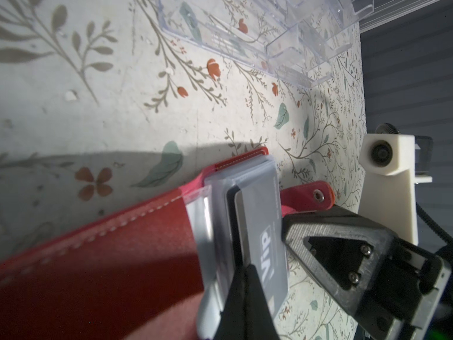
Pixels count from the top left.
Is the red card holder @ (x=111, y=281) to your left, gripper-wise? yes
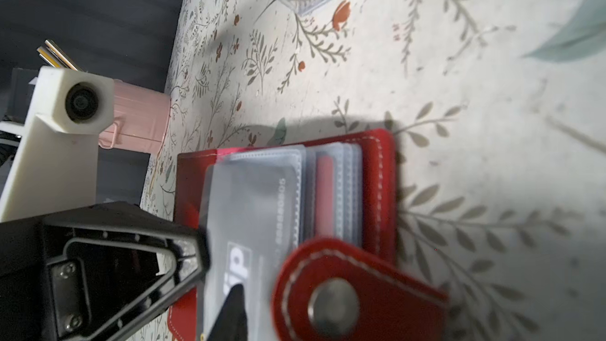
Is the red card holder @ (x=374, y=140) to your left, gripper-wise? no
